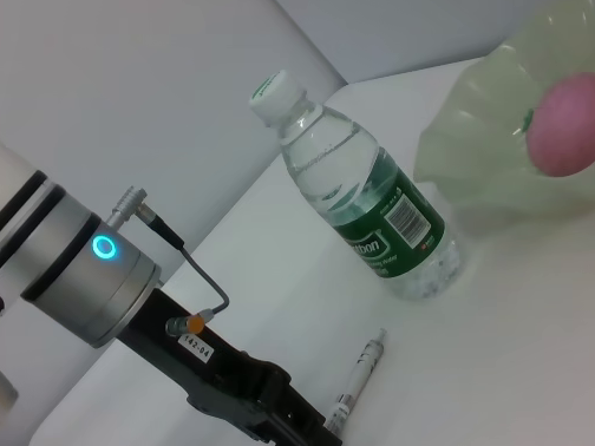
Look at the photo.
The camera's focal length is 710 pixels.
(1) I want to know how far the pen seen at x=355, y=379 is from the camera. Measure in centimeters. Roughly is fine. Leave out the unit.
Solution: 46
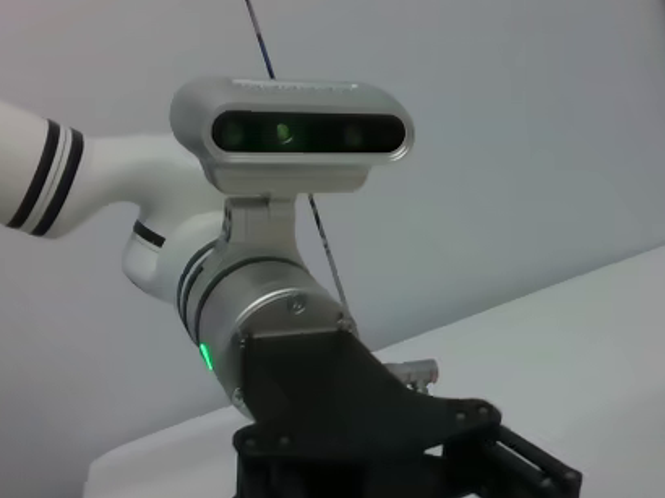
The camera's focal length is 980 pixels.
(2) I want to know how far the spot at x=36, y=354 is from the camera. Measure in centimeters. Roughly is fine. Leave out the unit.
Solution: 80
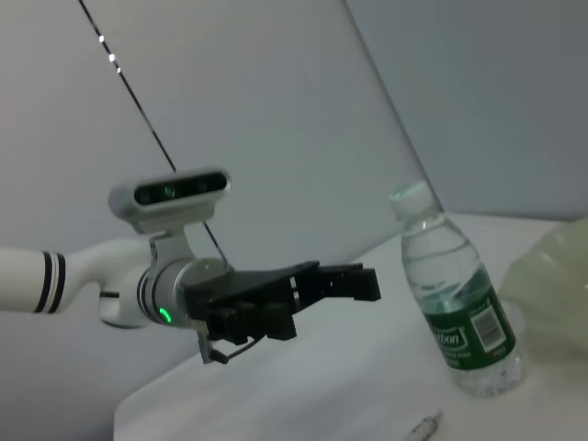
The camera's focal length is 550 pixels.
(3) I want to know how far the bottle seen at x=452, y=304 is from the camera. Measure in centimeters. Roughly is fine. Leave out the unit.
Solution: 42
